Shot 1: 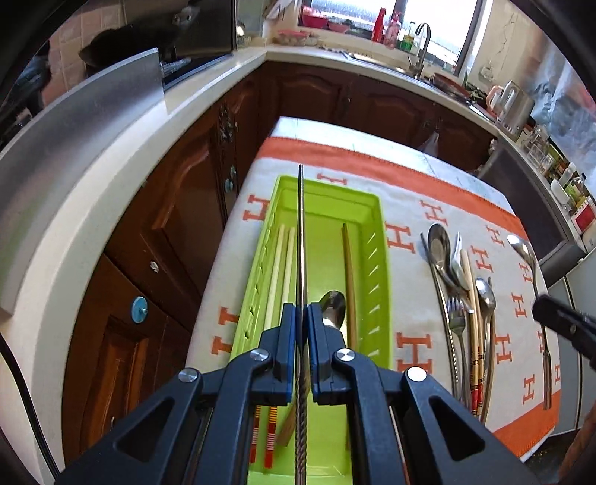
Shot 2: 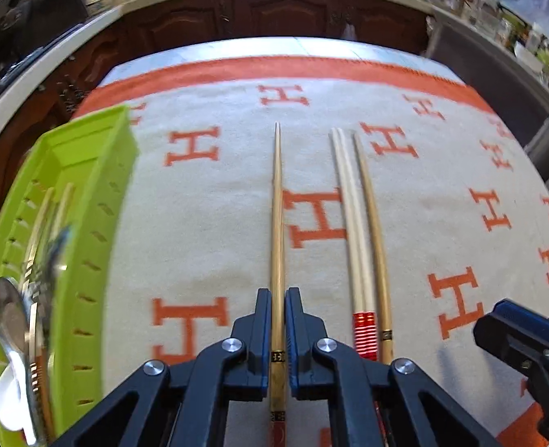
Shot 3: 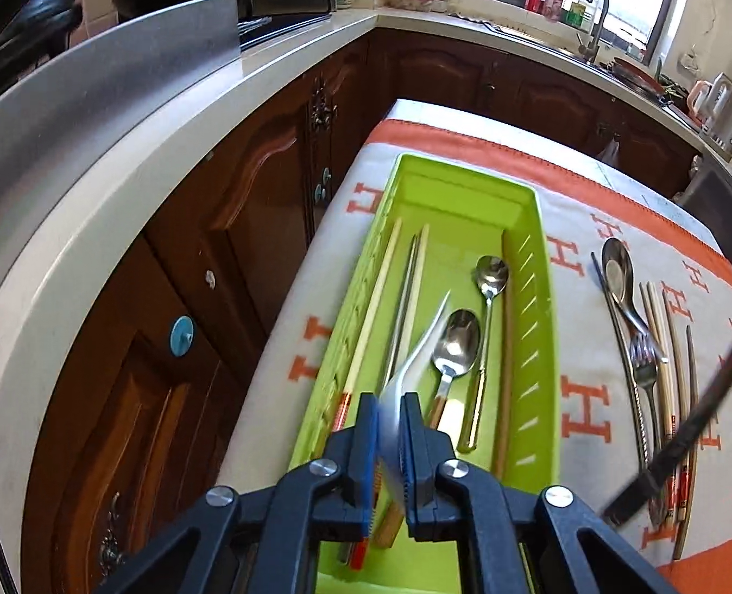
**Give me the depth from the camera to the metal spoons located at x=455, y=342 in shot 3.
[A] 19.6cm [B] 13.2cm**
[A]

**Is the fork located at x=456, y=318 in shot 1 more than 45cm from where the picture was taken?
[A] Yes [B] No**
[B]

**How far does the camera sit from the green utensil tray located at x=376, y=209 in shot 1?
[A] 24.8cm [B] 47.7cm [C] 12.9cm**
[A]

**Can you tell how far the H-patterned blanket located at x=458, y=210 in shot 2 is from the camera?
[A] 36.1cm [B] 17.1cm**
[B]

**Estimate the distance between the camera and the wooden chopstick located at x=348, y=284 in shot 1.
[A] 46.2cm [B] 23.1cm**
[B]

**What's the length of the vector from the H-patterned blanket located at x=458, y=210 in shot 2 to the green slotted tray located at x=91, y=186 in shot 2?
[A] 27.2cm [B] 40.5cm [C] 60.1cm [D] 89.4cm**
[A]

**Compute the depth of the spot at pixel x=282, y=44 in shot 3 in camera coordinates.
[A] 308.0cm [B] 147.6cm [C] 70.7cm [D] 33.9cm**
[D]

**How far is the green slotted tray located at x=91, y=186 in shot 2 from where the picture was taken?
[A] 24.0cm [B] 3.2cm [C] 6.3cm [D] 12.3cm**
[D]

